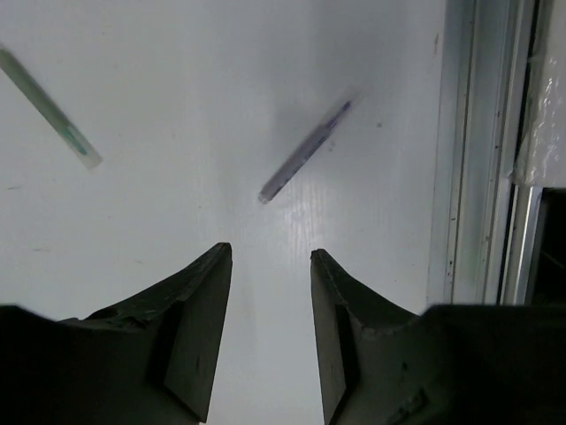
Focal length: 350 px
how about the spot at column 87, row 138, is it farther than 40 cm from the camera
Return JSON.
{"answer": false}
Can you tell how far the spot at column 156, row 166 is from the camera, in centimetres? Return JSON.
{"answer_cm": 29.9}
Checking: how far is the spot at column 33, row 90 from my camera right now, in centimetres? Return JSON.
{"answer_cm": 28.6}
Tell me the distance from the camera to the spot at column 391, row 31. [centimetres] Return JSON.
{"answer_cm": 24.9}
